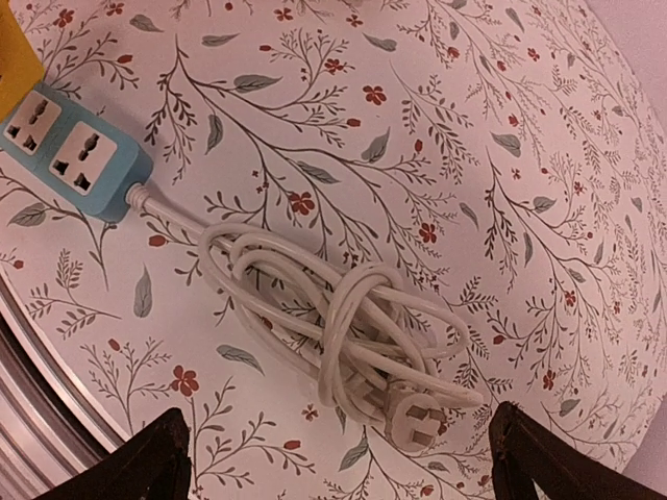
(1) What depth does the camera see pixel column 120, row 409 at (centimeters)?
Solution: 18
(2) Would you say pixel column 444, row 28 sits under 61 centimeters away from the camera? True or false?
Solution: True
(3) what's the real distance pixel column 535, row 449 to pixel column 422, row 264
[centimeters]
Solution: 17
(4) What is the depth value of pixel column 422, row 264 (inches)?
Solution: 9
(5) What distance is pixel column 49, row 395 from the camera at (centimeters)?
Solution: 17
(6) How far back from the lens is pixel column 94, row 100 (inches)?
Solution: 7
